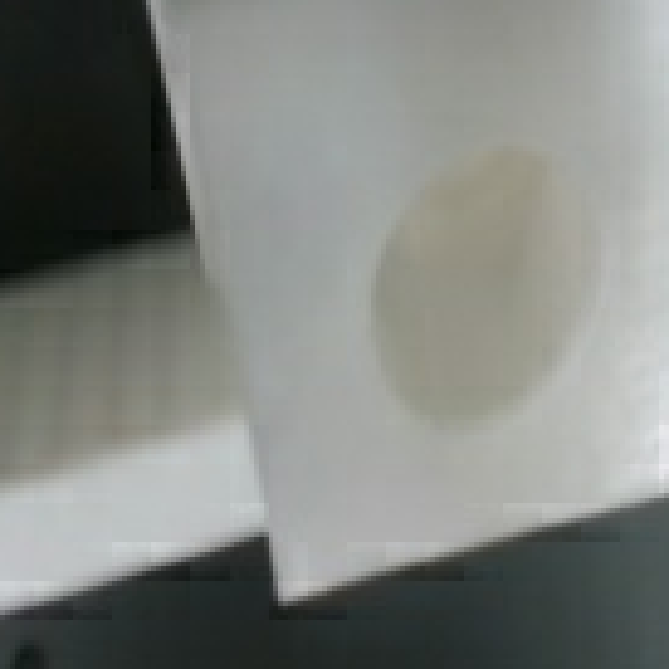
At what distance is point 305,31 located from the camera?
0.232ft

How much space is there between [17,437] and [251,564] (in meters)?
0.078

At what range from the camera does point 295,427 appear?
0.094 meters

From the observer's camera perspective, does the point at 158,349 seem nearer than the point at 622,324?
No

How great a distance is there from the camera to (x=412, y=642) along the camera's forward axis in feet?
0.781

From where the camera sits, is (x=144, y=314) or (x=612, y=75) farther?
(x=144, y=314)

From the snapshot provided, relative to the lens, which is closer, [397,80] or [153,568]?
[397,80]

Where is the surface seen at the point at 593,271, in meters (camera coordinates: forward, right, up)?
(0.089, 0.030, 0.004)

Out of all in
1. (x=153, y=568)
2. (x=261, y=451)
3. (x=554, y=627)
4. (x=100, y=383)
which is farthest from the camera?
(x=554, y=627)

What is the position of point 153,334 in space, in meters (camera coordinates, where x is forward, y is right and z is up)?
(0.152, -0.035, 0.000)

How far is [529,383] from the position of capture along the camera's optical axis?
0.318 ft

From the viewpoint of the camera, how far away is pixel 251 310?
0.279 feet

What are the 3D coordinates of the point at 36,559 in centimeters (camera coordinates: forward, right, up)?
(15.2, -5.7, -2.4)

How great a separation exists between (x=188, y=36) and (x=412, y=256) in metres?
0.033

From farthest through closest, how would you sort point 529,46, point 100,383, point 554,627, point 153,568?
point 554,627 → point 153,568 → point 100,383 → point 529,46

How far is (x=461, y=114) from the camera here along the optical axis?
7.7 cm

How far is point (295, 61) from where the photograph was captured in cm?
7.2

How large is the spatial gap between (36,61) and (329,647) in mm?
134

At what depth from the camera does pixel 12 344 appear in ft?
0.513

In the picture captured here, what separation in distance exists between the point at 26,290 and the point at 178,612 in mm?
77

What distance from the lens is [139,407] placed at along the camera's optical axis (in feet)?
0.479

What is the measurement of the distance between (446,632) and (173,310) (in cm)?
12.1
